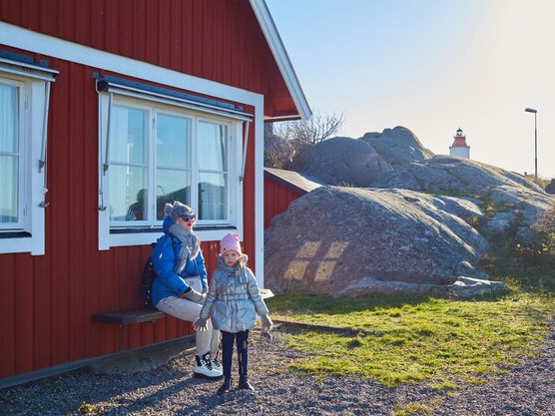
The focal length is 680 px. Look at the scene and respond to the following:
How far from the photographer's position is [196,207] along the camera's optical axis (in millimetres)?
8538

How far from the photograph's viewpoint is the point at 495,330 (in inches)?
362

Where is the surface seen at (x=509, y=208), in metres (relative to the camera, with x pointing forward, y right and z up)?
(18.52, 6.28, -0.03)

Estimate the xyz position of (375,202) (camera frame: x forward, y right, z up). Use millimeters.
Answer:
(15442, 2222, 135)

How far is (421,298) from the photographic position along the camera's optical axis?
12.2 metres

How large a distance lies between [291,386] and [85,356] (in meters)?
2.15

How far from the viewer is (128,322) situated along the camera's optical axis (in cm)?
682

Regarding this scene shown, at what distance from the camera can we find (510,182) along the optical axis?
22.2 meters

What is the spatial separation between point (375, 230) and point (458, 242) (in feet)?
6.43

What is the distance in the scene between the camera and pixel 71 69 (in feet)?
22.6

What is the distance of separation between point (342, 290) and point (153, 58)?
6856 millimetres

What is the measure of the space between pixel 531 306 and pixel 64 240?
25.5 ft

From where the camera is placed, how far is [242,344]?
6.54 meters

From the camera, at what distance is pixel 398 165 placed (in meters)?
28.9

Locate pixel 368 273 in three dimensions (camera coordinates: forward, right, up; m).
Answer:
(13.45, 1.80, -1.30)

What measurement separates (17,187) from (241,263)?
87.5 inches

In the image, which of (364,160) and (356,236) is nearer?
(356,236)

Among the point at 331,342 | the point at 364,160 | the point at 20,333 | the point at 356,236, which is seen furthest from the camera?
the point at 364,160

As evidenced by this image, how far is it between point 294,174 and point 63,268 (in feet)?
47.2

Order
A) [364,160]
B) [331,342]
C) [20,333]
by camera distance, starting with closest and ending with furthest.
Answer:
1. [20,333]
2. [331,342]
3. [364,160]

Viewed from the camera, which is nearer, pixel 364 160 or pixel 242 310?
pixel 242 310

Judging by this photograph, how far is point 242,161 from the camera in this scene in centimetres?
916

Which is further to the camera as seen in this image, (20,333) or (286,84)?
(286,84)
